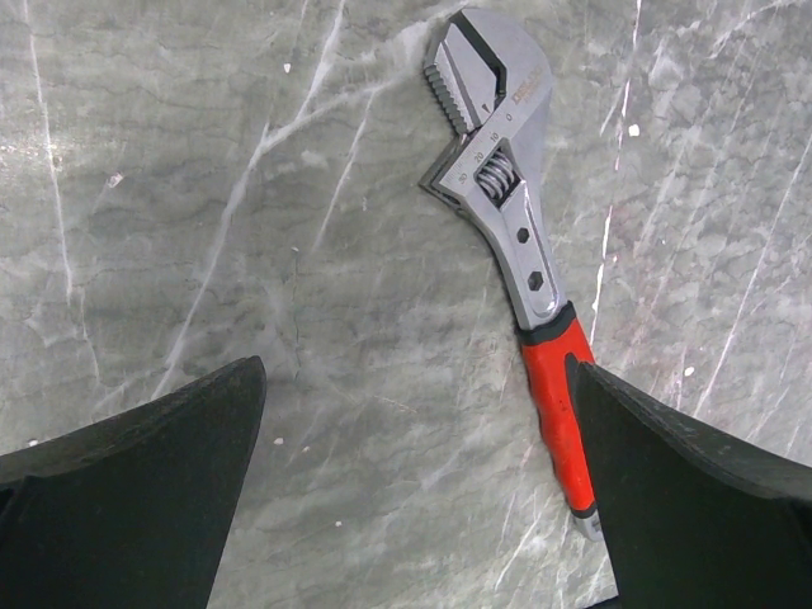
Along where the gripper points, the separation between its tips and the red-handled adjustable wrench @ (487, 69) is 0.11 m.
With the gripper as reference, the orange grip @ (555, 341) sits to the right.
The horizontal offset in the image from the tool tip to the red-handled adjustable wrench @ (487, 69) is 0.02 m right.
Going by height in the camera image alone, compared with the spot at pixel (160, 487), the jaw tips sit higher.
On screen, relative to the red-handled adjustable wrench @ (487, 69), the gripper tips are lower.
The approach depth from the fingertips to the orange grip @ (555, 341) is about 0.06 m.
